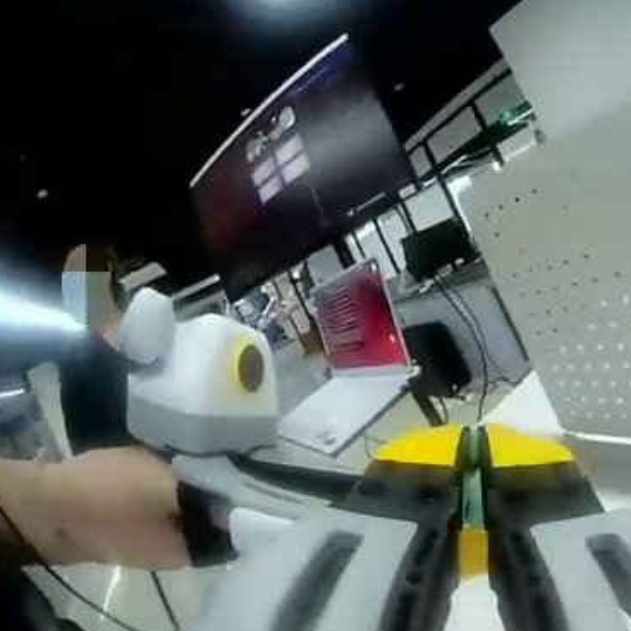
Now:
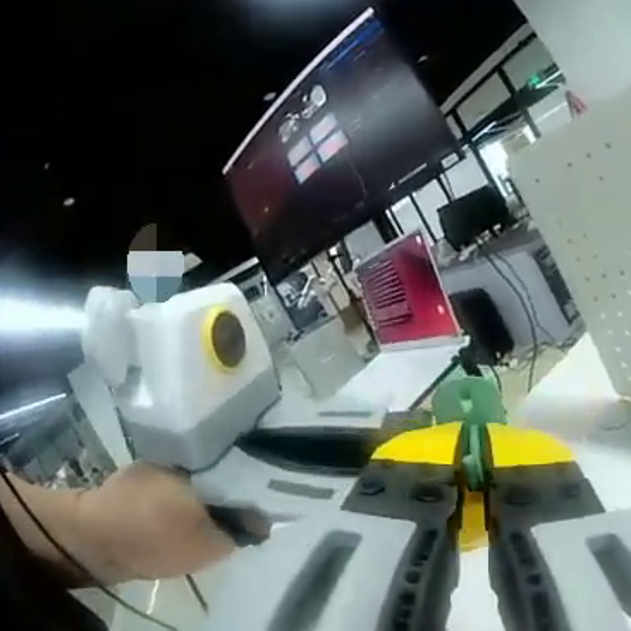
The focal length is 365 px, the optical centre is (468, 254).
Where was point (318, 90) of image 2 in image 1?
[288, 111]
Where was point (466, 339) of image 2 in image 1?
[416, 369]
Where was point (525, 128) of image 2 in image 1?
[494, 163]
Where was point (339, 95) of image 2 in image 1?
[307, 118]
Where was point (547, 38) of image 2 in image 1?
[521, 73]
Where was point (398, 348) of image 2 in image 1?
[349, 374]
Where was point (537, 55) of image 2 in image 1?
[510, 92]
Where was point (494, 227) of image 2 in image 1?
[456, 261]
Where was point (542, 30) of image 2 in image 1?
[517, 64]
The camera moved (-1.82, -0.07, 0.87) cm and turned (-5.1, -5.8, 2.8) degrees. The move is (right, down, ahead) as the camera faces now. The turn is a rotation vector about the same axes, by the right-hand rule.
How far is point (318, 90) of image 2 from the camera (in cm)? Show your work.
Same point in image 1: (288, 111)
Lens distortion: too large to triangulate
Depth by eye ≈ 63.6 cm
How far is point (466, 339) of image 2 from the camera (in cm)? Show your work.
Same point in image 1: (416, 369)
Lens distortion: small
With the camera's turn undone = (416, 369) rotated by (5.1, 5.8, -2.8) degrees = (459, 335)
Parallax in x = 459 - 466 = -7 px, too small to triangulate
Depth by eye ≈ 71.0 cm
